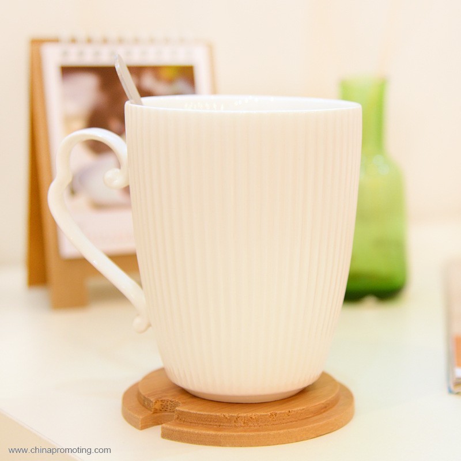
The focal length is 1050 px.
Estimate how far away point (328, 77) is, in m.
0.68
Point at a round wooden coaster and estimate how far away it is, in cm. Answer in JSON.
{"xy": [236, 416], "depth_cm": 37.3}
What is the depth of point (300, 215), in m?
0.36
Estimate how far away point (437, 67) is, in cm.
69.2
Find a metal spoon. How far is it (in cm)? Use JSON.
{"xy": [127, 81], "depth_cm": 38.5}
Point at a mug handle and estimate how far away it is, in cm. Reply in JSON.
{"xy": [72, 226], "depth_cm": 40.1}
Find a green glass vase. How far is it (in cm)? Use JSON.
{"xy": [377, 201], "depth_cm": 54.4}
